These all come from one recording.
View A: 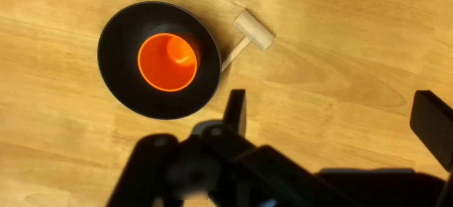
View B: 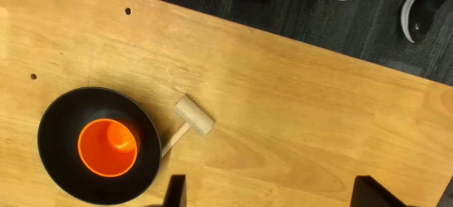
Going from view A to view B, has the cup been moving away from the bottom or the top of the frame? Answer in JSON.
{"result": "the top"}
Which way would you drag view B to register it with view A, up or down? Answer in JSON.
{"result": "up"}
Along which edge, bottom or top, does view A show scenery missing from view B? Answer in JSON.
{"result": "bottom"}
